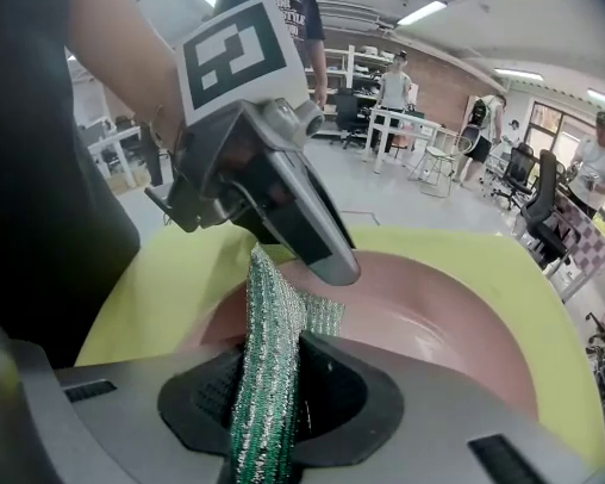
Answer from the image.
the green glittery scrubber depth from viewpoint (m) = 0.076
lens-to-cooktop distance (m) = No cooktop visible
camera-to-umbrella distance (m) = No umbrella visible
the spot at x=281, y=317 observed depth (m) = 0.085
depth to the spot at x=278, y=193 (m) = 0.099
